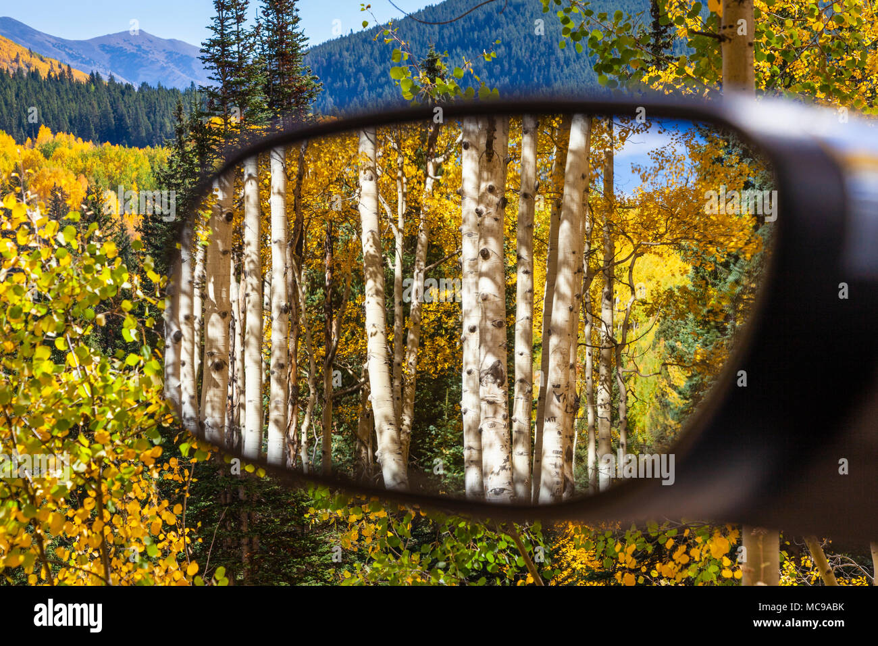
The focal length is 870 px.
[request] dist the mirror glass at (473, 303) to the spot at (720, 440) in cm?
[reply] The distance is about 12.0 cm.
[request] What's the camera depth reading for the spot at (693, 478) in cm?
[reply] Its depth is about 14.0 cm.
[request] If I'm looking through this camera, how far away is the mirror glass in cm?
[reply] It's roughly 25.1 cm from the lens.
